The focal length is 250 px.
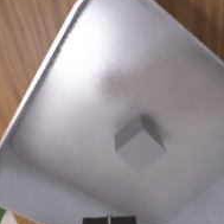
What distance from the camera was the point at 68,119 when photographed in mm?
304

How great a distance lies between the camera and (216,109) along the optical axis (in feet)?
0.999

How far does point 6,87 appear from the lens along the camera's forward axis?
29.1cm

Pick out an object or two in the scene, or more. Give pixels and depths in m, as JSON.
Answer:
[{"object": "block", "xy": [139, 144], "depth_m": 0.273}, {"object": "bin", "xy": [180, 103], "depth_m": 0.301}]

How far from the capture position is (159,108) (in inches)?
11.90

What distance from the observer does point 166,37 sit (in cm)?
27.3

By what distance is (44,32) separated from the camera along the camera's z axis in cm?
27.2

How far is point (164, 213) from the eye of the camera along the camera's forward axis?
36.8 cm
